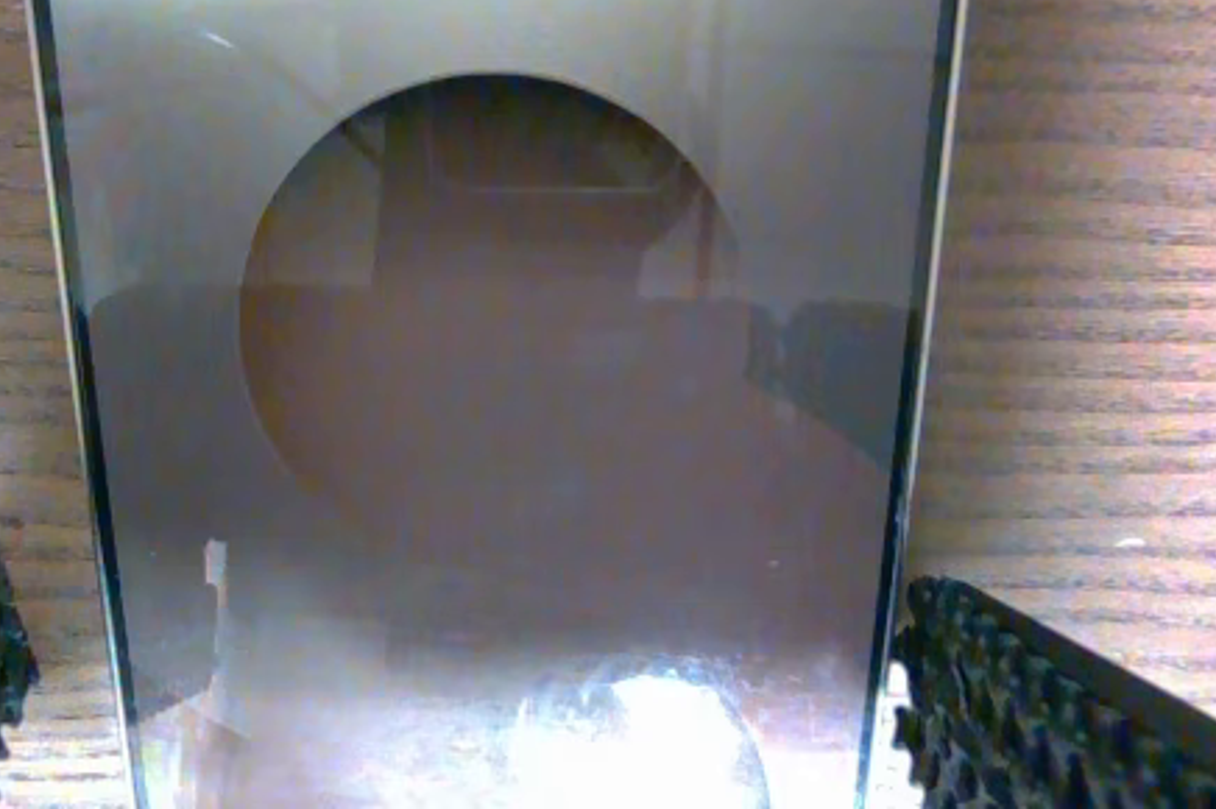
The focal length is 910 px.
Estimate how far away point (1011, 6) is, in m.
0.083
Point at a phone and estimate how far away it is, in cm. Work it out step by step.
Pixel: (495, 68)
Edge pixels: (68, 306), (930, 306)
Size in pixels = 930 - 68 = 862 px
Real size ≈ 7.8 cm
Depth = focal length * real size / size in pixels = 910 * 7.8 / 862 = 8.2 cm
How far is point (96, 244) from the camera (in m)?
0.080
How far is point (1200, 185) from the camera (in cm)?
8.7
